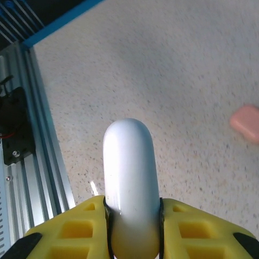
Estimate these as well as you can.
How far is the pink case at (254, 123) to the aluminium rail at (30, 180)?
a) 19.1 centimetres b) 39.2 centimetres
b
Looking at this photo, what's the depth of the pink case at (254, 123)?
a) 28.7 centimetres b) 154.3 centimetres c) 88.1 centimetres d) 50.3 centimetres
a
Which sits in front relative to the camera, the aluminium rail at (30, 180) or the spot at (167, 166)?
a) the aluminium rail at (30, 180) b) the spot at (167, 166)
b
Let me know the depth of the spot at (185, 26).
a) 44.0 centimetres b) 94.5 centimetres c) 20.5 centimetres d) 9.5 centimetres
a
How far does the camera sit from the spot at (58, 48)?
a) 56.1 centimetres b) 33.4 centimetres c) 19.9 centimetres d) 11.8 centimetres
a
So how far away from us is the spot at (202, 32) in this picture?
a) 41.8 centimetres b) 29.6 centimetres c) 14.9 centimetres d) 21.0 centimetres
a
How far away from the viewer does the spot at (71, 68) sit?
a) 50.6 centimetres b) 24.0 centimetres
a
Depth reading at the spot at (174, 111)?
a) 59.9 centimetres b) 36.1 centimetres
b
